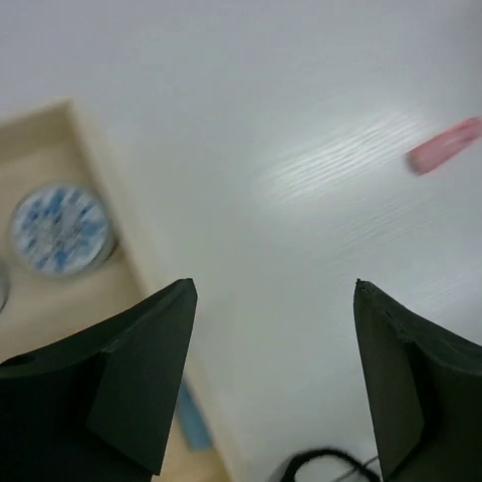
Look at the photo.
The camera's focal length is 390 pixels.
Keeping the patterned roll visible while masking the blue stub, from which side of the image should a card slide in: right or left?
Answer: Right.
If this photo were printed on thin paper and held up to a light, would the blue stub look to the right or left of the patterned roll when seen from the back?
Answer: Left.
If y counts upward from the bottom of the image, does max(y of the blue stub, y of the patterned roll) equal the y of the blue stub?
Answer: No.
